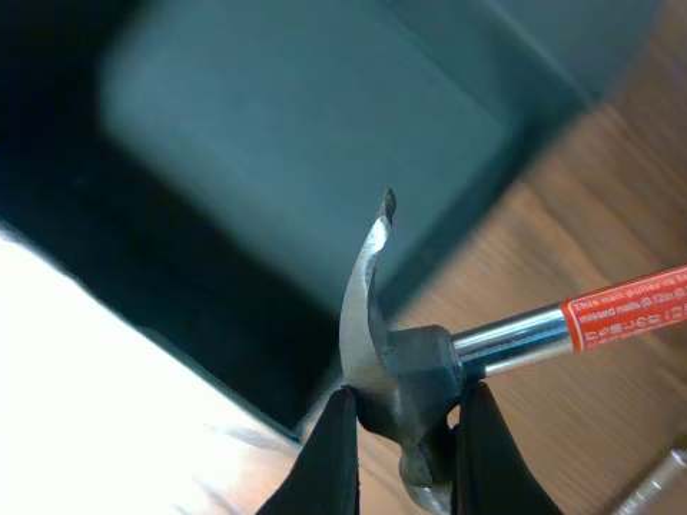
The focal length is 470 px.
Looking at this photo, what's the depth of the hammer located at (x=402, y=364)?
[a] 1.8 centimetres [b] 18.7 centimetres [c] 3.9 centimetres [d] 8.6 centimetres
[d]
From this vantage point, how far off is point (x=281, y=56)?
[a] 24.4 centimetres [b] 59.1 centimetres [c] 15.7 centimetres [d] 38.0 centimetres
[a]
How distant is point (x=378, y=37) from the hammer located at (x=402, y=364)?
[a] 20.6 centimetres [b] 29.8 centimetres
[a]
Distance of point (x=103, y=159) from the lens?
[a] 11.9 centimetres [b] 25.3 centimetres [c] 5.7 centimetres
[b]
